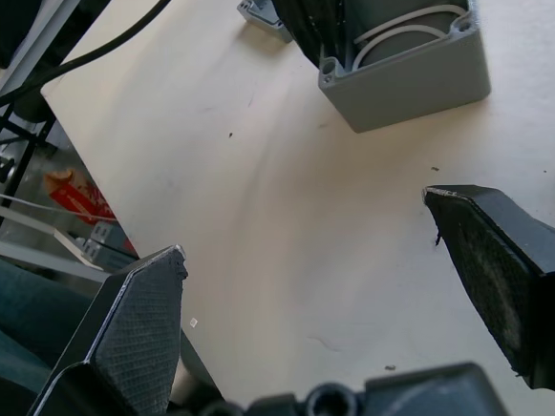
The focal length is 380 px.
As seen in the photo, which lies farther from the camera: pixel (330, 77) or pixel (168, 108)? pixel (168, 108)
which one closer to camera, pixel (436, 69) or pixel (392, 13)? pixel (436, 69)
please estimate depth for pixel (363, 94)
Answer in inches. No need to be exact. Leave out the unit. 7
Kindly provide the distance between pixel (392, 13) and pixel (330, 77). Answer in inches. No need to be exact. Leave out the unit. 2
